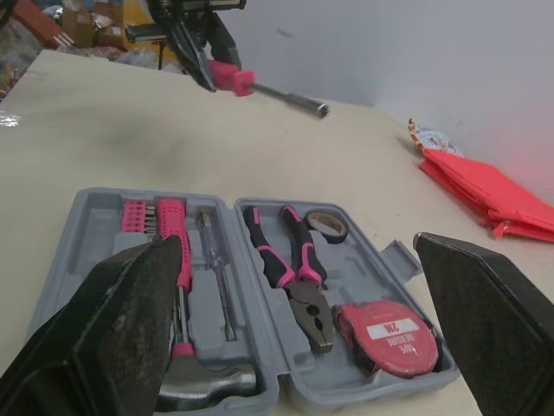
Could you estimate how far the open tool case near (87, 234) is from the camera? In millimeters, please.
Close to 242 millimeters.
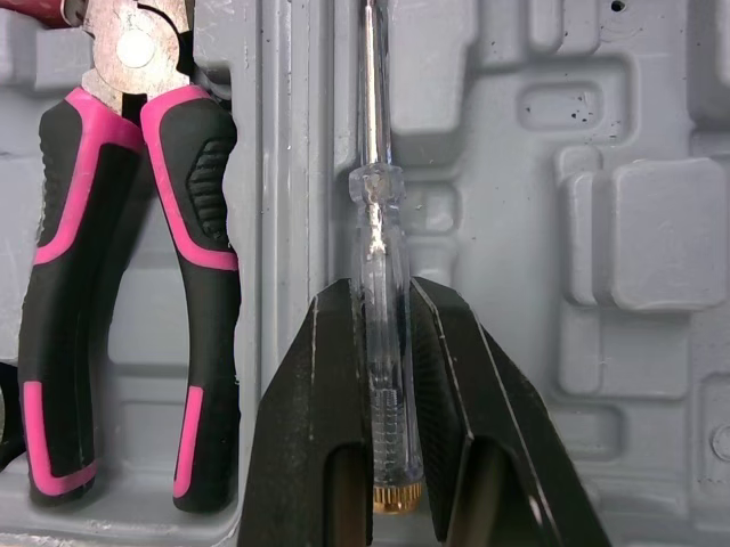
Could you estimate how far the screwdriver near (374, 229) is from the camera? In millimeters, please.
Close to 101 millimeters.
